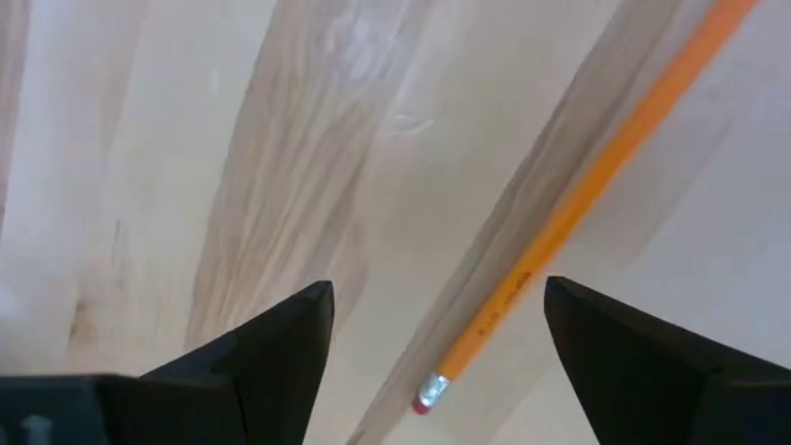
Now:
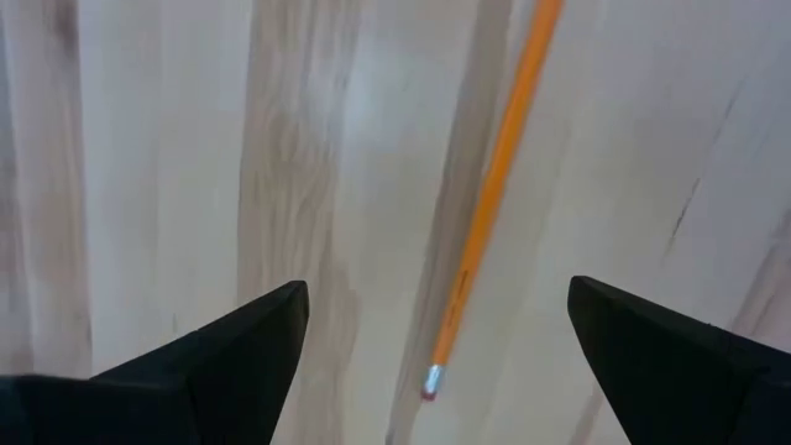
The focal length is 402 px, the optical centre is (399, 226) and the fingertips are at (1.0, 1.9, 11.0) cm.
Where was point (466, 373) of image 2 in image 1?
[476, 395]
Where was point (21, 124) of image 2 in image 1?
out of view
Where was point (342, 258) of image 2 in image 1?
[363, 216]
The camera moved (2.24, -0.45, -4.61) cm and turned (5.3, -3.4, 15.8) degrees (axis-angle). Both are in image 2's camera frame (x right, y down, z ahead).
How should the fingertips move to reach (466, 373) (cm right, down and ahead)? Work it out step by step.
In image 1: (476, 395)
Lens distortion: small
With the camera's turn undone = (476, 395) rotated by (-5.3, 3.4, -15.8) degrees = (556, 411)
Shift in x = 556 - 466 = 90 px
Pixels from centre = 556 - 399 = 157 px
Depth = (focal length * move right - pixels from centre * move ahead) / shift = (402 * 2.24 - 157 * (-4.61)) / 90 = (900.48 - (-723.77)) / 90 = 1624.25 / 90 = 18.0 cm
Right of the camera = (x - centre x) * depth / focal length = (466 - 399) * 18.0 / 402 = 3.0 cm
Down from the camera = (y - centre y) * depth / focal length = (373 - 226) * 18.0 / 402 = 6.6 cm
From the fingertips = (right, down, depth) - fingertips = (3.0, 6.6, 18.0) - (1.0, 1.9, 11.0) = (2.0, 4.7, 7.0) cm
If I closed now, would that point be between the fingertips? no
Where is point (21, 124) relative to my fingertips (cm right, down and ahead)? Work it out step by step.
In image 1: out of view, so can't triangulate
Depth by eye ~ 20.3 cm
Right of the camera ~ -19.3 cm
Down from the camera ~ -5.2 cm
From the fingertips = (right, down, depth) - fingertips = (-19.3, -5.2, 20.3) - (1.0, 1.9, 11.0) = (-20.3, -7.1, 9.3) cm
If I closed now, would that point be between the fingertips? no
